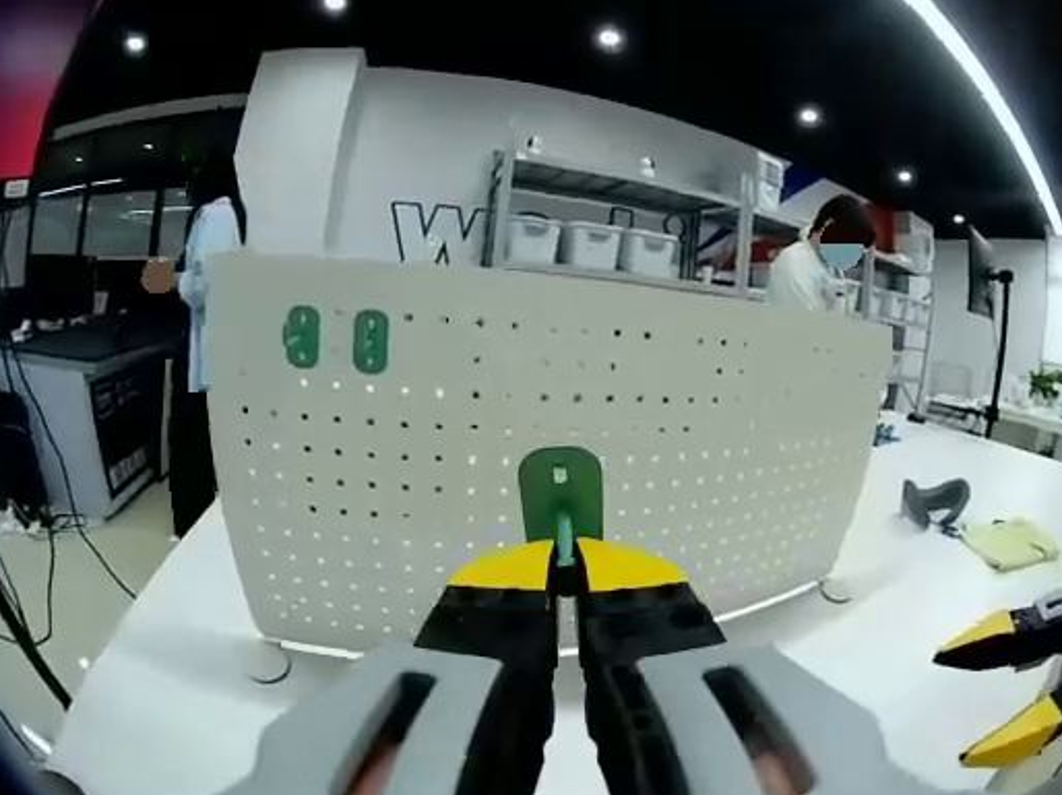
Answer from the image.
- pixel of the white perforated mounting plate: (711, 430)
